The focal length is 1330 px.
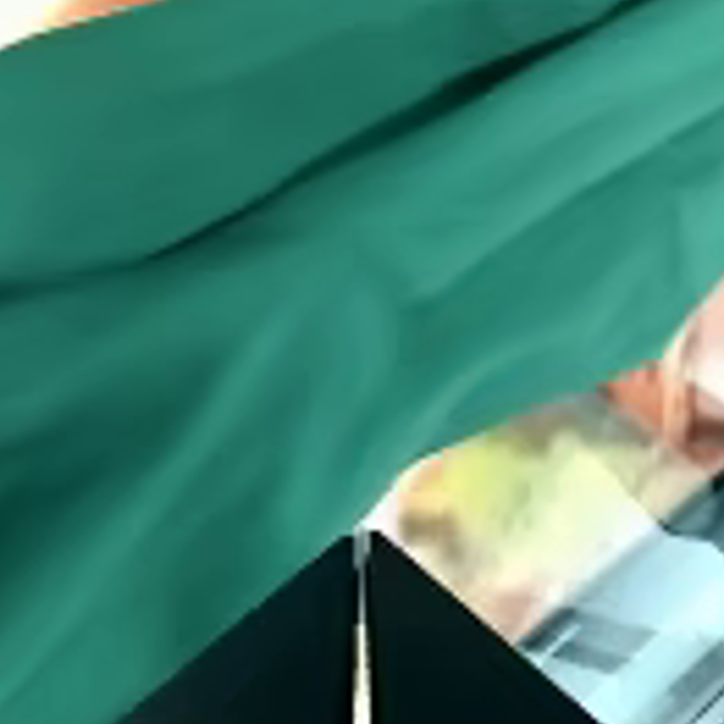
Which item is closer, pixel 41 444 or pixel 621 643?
pixel 41 444

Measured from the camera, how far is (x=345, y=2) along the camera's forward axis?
314 millimetres

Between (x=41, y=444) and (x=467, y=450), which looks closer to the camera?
(x=41, y=444)

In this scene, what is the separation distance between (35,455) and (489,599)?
0.24 m

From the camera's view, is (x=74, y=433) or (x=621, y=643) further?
(x=621, y=643)

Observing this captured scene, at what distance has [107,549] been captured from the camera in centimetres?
32.3

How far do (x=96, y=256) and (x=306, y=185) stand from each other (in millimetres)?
62

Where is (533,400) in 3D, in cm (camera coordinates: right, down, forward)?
(5.7, 1.3, 44.2)

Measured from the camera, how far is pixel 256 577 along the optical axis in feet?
1.21

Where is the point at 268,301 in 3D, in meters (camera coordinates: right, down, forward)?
(-0.023, -0.015, 0.329)

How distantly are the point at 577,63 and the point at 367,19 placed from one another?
0.280 feet

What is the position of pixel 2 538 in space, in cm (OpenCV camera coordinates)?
(-8.2, 4.0, 30.2)

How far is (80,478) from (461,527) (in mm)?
183

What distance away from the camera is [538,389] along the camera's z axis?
0.44 m

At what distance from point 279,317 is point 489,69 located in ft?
0.30

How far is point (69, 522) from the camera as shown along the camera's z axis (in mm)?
311

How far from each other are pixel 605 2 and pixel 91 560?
8.41 inches

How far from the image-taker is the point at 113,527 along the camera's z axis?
0.32m

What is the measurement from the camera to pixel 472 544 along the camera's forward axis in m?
0.47

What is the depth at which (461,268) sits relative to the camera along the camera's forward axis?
1.261 feet

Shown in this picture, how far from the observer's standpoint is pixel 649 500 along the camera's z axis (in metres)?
0.56
